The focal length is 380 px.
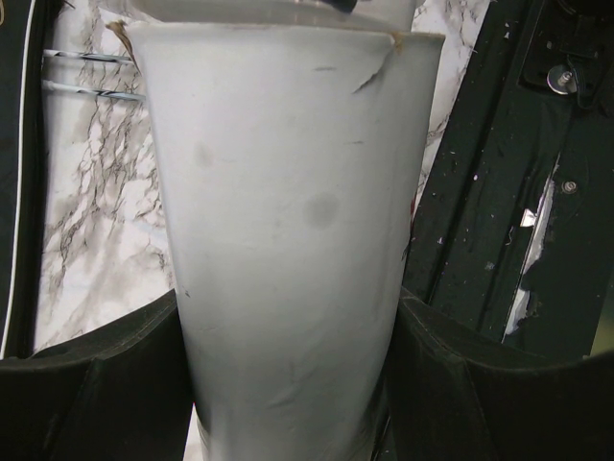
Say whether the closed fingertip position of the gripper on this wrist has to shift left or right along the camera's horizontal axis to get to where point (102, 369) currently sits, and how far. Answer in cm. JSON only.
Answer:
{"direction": "left", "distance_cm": 3.2}

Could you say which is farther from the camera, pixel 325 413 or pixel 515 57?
pixel 515 57

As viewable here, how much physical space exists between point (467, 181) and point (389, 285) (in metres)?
0.28

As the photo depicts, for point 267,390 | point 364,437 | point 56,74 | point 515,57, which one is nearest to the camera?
point 267,390

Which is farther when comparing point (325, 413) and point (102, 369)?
point (325, 413)

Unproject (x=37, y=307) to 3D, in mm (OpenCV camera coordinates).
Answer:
(-262, 70, 359)

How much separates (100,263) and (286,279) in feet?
1.15

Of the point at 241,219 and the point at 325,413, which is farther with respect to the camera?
the point at 325,413

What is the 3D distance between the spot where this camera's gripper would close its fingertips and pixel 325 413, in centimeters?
6.4

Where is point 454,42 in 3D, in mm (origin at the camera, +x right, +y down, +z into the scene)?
(138, -184, 356)

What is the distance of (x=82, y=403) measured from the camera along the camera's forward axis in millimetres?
64

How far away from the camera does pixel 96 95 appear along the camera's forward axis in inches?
15.57

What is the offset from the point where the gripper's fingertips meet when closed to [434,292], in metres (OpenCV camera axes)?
(0.112, 0.030, 0.169)

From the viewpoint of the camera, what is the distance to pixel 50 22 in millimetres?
418

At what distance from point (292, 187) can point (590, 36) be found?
405 millimetres

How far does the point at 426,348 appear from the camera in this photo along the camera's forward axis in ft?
0.27

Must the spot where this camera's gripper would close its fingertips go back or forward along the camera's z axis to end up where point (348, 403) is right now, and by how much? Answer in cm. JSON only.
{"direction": "back", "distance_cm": 5.5}

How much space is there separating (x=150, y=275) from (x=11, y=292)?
12.8 cm

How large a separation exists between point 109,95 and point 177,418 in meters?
0.38

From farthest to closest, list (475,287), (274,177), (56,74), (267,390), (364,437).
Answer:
(56,74) > (475,287) > (364,437) > (267,390) > (274,177)

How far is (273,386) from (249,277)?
0.03m

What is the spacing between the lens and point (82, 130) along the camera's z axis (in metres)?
0.39

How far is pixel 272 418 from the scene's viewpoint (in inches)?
3.50

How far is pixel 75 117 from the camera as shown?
397 millimetres

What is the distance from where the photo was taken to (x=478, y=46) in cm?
35.5

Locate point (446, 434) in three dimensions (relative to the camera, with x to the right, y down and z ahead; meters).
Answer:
(0.027, 0.039, 0.072)

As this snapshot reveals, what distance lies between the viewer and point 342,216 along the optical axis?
6.9 centimetres
